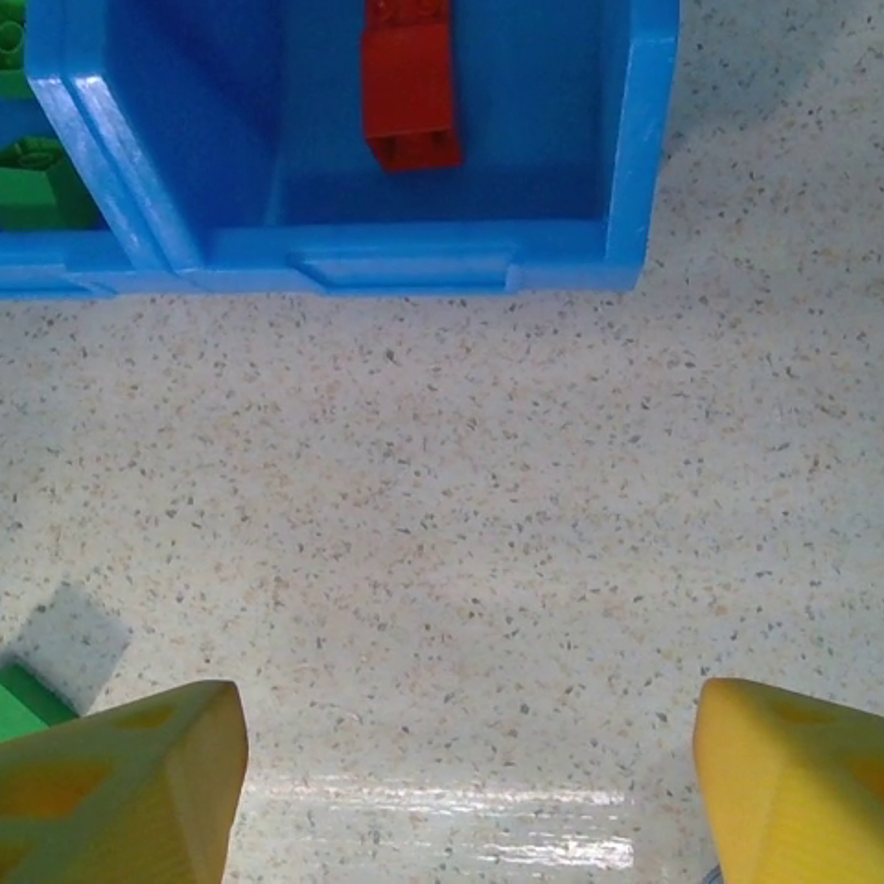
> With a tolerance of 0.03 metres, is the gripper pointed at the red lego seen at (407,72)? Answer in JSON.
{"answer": false}
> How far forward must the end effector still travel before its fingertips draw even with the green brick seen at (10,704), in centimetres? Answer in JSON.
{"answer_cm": 14.0}
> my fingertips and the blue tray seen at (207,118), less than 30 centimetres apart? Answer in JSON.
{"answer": true}
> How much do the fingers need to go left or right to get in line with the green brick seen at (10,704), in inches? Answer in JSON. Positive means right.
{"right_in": -7.1}
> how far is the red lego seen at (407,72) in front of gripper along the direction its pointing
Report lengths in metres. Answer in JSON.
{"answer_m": 0.214}
